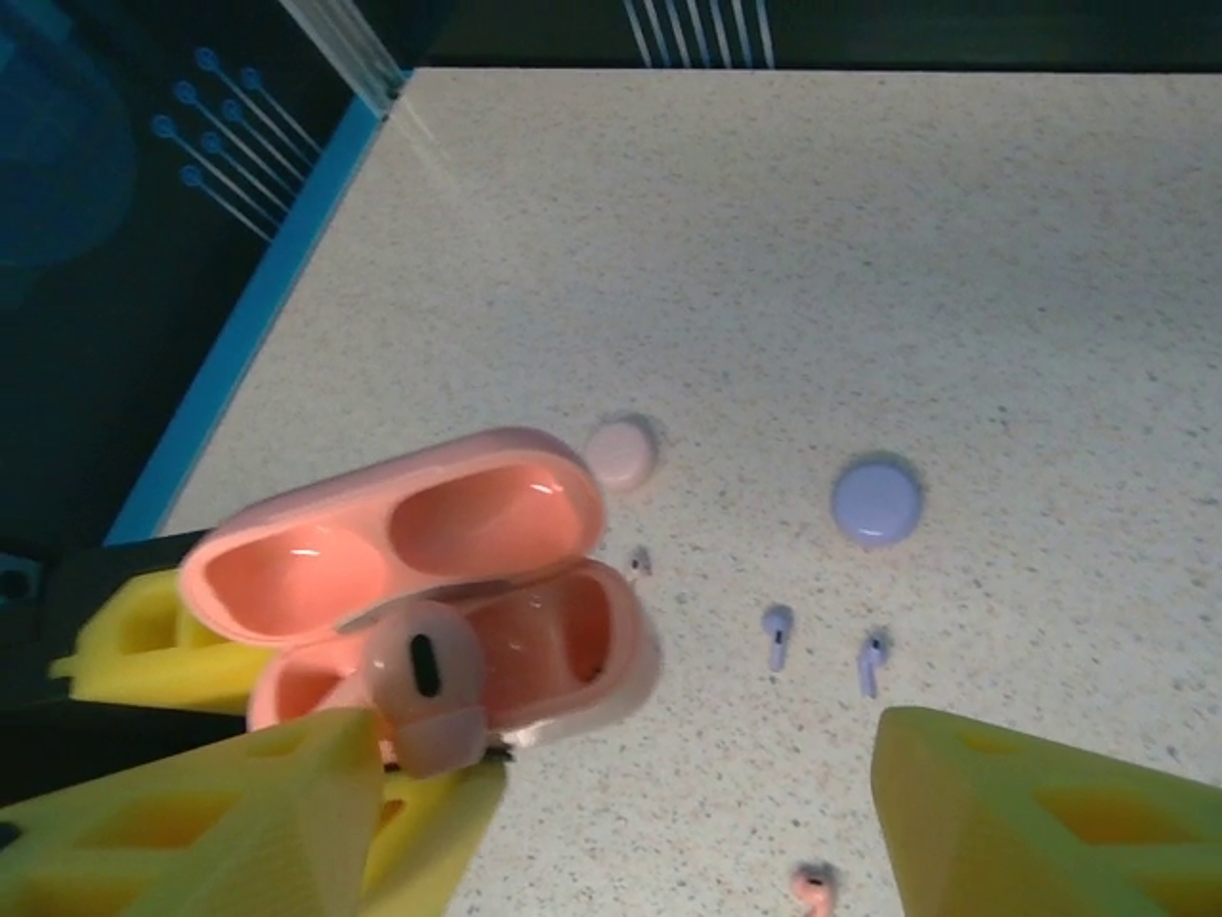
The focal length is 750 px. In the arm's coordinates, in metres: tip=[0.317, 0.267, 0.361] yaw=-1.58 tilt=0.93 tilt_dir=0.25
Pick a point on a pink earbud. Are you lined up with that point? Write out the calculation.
Pink earbud: pixel (424, 679)
Spot straight below the gripper: (841, 790)
Gap right in the image ≈ -0.029 m
Gap up in the image ≈ 0.009 m
Image right, in the arm's axes = (cos(yaw), sin(yaw)) = (cos(-1.58), sin(-1.58)) = (-0.009, -1.000)
Image up, in the arm's axes = (-sin(yaw), cos(yaw)) = (1.000, -0.009)
Move = gap right * image right + gap up * image up = -0.029 * (-0.009, -1.000) + 0.009 * (1.000, -0.009) = (0.009, 0.029) m
Goal = tip + move = (0.317, 0.267) + (0.009, 0.029) = (0.326, 0.296) m
Length of the move = sqrt(0.009^2 + 0.029^2) = 0.030 m
Lined up (within 0.02 m)? 0.030 >= 0.02, so no
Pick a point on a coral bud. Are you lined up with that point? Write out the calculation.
Coral bud: pixel (818, 885)
Spot straight below the gripper: (841, 790)
Gap right in the image ≈ -0.017 m
Gap up in the image ≈ -0.044 m
Image right, in the arm's axes = (cos(yaw), sin(yaw)) = (cos(-1.58), sin(-1.58)) = (-0.009, -1.000)
Image up, in the arm's axes = (-sin(yaw), cos(yaw)) = (1.000, -0.009)
Move = gap right * image right + gap up * image up = -0.017 * (-0.009, -1.000) + (-0.044) * (1.000, -0.009) = (-0.044, 0.017) m
Goal = tip + move = (0.317, 0.267) + (-0.044, 0.017) = (0.273, 0.284) m
Length of the move = sqrt((-0.044)^2 + 0.017^2) = 0.047 m
Lined up (within 0.02 m)? 0.047 >= 0.02, so no
